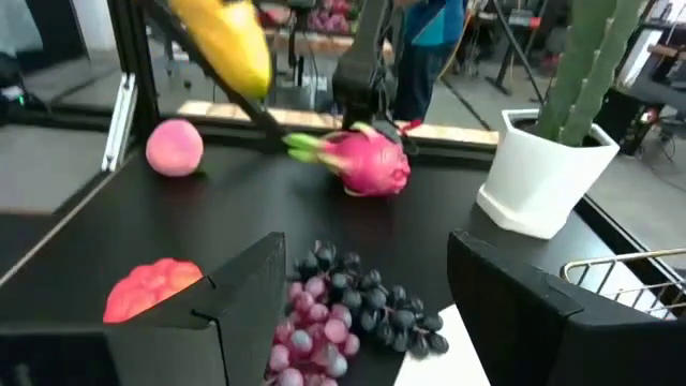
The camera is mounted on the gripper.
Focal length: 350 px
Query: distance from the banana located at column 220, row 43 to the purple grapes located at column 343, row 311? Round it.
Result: about 9 in
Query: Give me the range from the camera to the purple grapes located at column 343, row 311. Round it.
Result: about 11 in
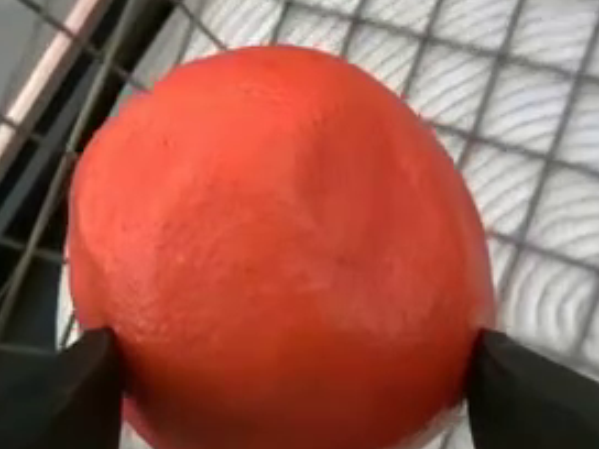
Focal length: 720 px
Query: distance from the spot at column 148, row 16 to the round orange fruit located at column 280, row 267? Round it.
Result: about 8 in
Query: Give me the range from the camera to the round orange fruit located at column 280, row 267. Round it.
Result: about 4 in
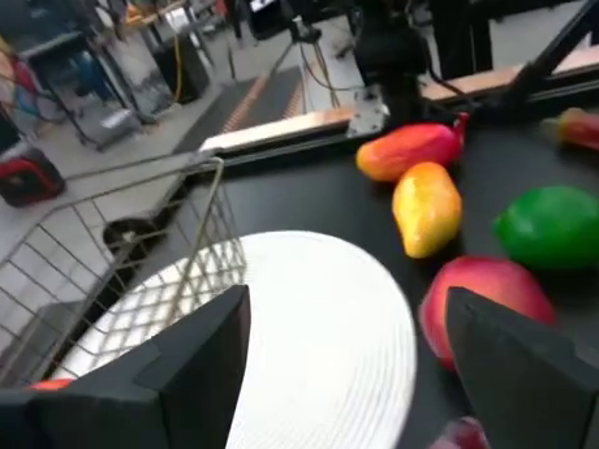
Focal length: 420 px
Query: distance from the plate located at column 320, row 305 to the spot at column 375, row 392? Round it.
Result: about 4 in
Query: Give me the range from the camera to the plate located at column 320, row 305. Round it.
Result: about 15 in
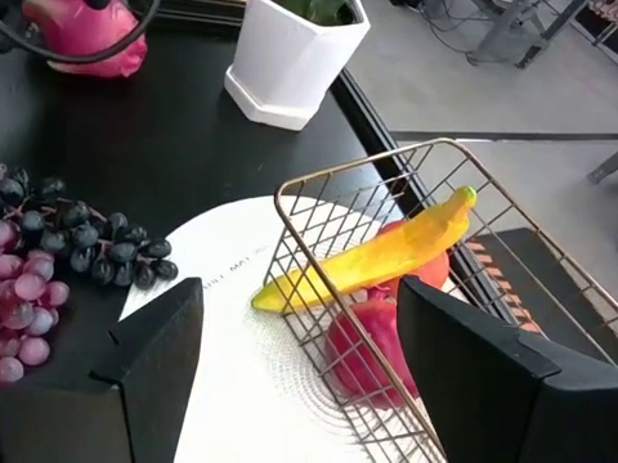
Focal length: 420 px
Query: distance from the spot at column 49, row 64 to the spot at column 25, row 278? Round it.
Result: about 11 in
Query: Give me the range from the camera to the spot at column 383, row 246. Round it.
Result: about 14 in
